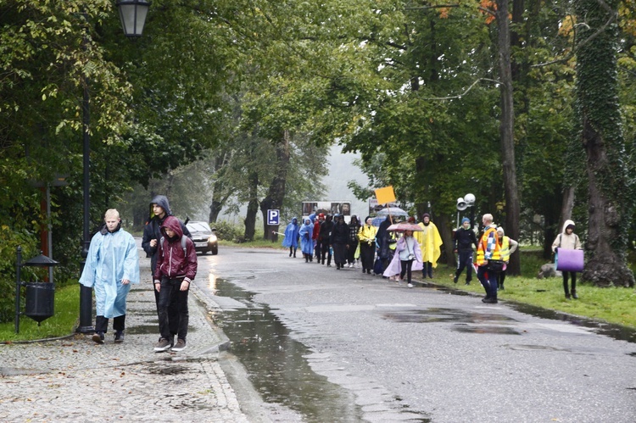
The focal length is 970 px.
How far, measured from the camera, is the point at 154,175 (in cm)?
3288

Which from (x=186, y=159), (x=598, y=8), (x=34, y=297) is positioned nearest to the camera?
(x=34, y=297)

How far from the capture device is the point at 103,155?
24266 millimetres

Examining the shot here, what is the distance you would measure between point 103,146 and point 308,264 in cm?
1818

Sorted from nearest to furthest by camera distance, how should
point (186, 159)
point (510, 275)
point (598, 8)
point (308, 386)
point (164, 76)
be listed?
point (308, 386) < point (164, 76) < point (598, 8) < point (510, 275) < point (186, 159)

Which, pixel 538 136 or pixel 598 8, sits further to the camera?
pixel 538 136

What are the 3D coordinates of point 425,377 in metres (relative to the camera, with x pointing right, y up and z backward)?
(1.06, -1.65, -9.64)

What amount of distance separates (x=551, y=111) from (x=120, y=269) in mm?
23637

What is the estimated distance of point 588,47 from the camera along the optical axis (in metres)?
24.1

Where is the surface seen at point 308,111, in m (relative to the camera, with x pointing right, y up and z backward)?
(-0.31, 3.16, -30.67)

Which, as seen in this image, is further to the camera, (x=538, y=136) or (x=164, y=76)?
(x=538, y=136)

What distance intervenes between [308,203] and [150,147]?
4199cm

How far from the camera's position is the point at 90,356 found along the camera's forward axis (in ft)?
35.9

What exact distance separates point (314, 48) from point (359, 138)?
11366 mm

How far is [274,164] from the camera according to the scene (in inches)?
2571

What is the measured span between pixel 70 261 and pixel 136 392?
1734cm

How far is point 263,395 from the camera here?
344 inches

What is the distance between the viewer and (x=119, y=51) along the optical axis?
1686 cm

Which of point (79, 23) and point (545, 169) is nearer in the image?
point (79, 23)

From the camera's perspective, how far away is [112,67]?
517 inches

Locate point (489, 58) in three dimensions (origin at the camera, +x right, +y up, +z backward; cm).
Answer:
(604, 537, -3419)

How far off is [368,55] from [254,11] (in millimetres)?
14078

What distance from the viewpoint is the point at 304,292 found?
2123cm
